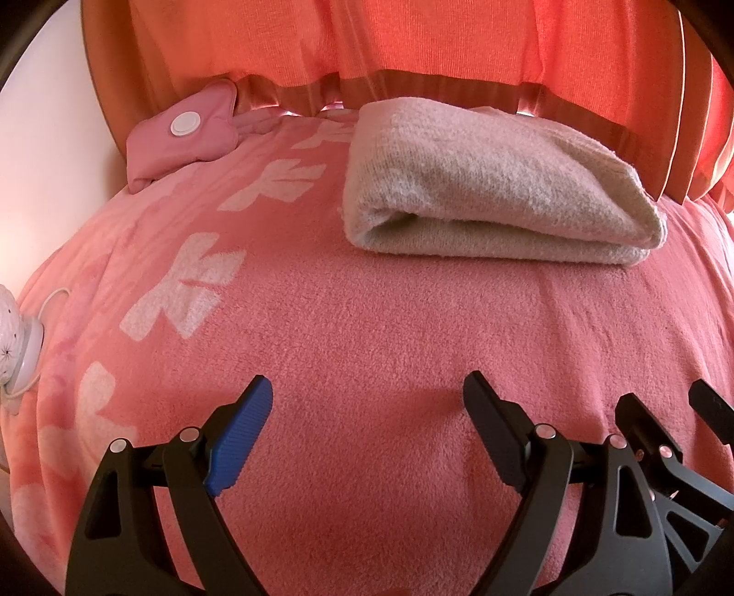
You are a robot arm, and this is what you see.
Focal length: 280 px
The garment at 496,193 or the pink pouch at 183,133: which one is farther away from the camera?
the pink pouch
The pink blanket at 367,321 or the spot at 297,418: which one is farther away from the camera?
the pink blanket at 367,321
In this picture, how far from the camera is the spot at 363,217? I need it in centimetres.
14.8 cm
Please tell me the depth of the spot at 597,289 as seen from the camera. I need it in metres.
0.148 m
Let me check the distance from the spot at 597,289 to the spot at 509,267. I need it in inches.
2.8 in
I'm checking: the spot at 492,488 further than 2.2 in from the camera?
yes
